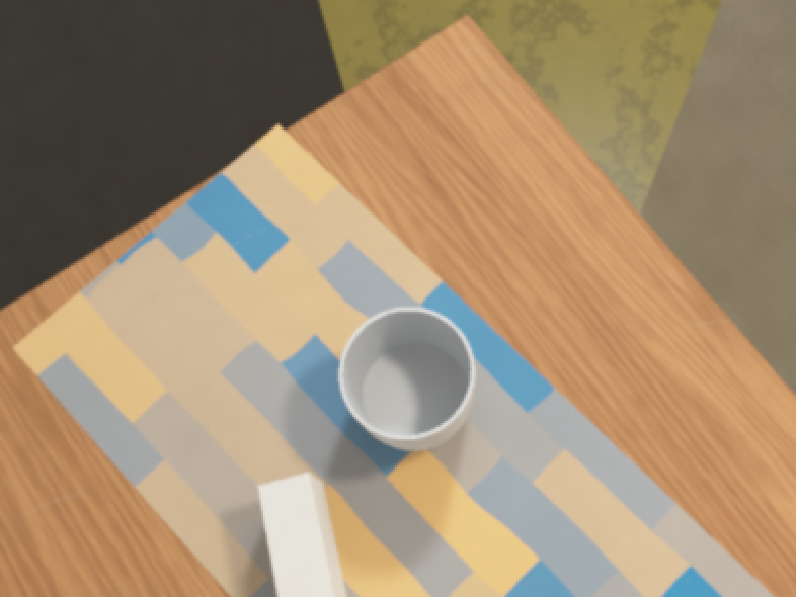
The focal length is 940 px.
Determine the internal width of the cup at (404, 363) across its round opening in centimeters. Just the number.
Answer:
7
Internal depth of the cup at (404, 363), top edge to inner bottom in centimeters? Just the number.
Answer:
6
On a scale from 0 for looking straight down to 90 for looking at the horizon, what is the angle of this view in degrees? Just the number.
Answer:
19
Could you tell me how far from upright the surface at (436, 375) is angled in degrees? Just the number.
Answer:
90
